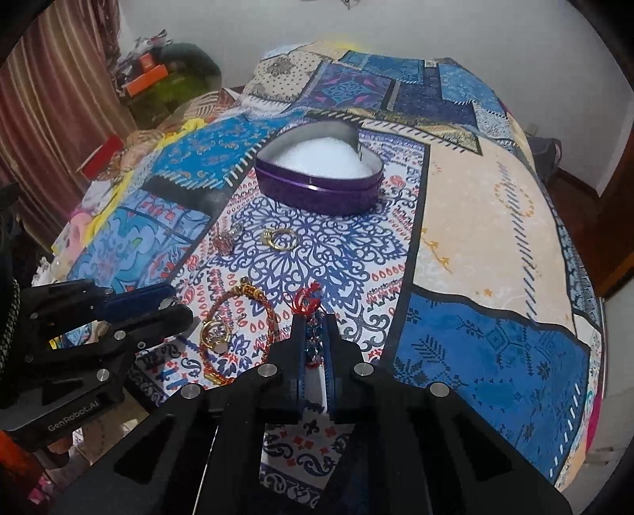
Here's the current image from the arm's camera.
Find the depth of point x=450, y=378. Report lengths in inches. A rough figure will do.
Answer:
4 inches from the camera.
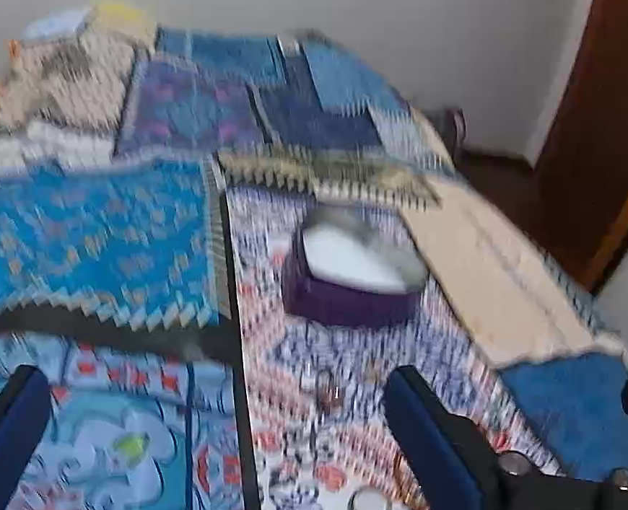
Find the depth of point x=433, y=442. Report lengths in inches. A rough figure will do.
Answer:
3 inches from the camera.
